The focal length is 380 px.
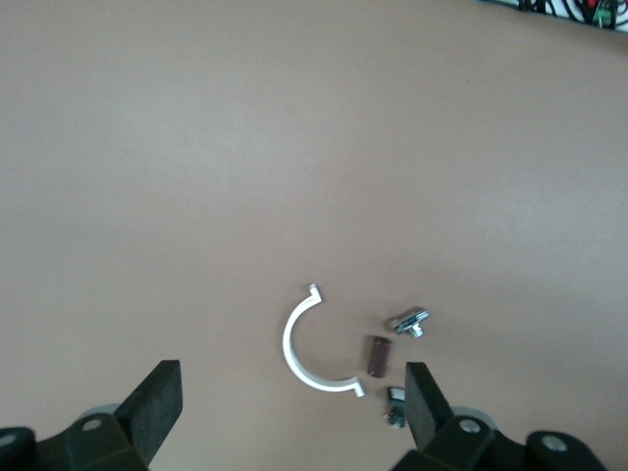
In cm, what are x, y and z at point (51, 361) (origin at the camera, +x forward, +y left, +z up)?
(66.5, 46.9, -21.5)

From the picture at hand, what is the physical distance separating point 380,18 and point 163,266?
531 millimetres

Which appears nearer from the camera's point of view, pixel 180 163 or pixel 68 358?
pixel 180 163

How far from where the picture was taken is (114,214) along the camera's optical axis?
0.635 m

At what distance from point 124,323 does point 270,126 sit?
41.8cm

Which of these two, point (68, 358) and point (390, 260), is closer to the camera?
point (390, 260)

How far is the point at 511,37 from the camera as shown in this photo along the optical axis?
1.906ft

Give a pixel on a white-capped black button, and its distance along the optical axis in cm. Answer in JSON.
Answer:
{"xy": [394, 404], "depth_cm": 61.2}

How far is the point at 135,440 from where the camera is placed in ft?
0.380

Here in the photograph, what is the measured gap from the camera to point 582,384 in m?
0.627

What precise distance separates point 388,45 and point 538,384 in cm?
60.4

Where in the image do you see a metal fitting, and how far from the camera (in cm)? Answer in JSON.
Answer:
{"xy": [409, 320], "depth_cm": 61.3}

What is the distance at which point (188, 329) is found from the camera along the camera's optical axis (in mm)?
648

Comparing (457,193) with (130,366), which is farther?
(130,366)

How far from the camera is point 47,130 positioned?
626 mm

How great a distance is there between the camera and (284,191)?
619 mm

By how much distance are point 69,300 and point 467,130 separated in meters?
0.724

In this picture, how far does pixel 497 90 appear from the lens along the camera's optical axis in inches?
23.19

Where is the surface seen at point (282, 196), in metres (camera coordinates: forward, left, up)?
(0.620, 0.057, 0.070)
